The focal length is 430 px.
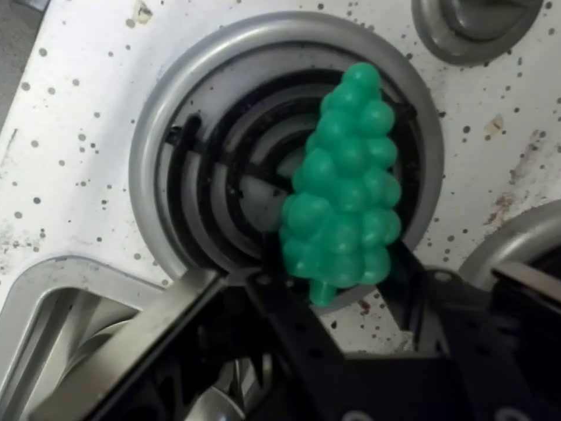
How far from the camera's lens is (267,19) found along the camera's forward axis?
166mm

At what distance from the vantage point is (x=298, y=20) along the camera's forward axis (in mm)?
167

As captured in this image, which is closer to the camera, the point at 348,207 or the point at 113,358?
the point at 113,358

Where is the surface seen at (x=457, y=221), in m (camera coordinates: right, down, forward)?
(0.088, 0.005, 0.217)

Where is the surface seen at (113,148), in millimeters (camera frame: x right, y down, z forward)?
(-71, -26, 179)

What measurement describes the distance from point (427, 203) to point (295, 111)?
7.6cm

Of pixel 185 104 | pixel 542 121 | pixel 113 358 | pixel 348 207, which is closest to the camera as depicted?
pixel 113 358

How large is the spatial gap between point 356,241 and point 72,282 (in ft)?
0.43

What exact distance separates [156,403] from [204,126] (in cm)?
11.6

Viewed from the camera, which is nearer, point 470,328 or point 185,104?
point 470,328

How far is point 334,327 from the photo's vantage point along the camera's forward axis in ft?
0.75

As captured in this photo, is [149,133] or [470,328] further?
[149,133]

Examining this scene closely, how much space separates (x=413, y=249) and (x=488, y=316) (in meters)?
0.10

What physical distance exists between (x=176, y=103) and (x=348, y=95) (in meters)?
0.07

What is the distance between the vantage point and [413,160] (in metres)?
0.19

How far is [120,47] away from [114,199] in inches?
2.50

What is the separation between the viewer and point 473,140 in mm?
204

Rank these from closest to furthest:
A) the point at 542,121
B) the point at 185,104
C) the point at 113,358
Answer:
the point at 113,358 → the point at 185,104 → the point at 542,121

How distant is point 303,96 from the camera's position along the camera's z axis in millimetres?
174

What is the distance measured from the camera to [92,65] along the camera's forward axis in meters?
0.17

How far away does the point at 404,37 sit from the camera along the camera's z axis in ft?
0.60

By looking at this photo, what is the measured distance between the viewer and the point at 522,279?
127 mm

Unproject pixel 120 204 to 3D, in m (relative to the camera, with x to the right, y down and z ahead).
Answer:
(-0.071, -0.003, 0.188)
